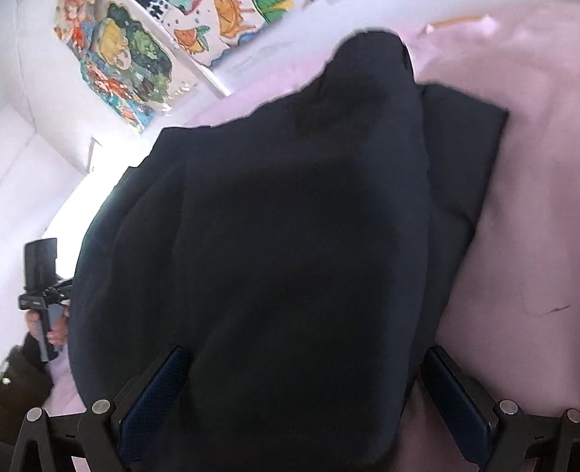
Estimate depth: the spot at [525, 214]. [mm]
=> around 77 millimeters
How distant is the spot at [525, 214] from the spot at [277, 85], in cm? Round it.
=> around 35 centimeters
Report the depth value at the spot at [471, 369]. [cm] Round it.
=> around 7 centimeters
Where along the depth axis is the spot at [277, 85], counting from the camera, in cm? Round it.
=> around 34 centimeters
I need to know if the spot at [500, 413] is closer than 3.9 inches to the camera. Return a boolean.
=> true
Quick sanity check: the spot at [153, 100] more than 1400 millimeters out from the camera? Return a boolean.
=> false
